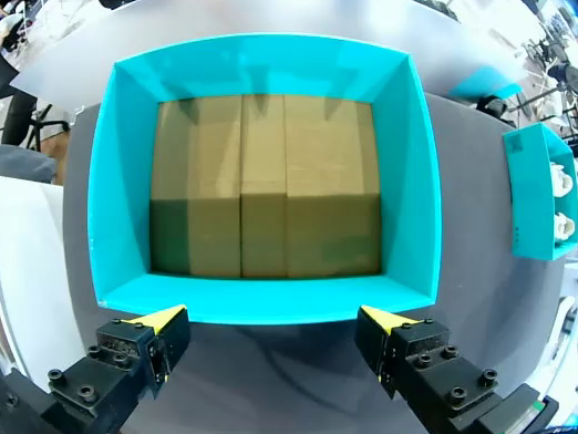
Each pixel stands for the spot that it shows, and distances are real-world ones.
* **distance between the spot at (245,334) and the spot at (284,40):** 0.407 metres
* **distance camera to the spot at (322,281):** 0.316 metres
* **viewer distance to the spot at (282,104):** 0.333 metres
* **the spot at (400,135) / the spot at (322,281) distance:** 0.224 metres
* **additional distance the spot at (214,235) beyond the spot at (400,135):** 0.054 metres
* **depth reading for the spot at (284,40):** 0.210 metres
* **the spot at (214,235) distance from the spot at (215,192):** 0.062 metres
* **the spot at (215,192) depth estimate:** 0.324 metres
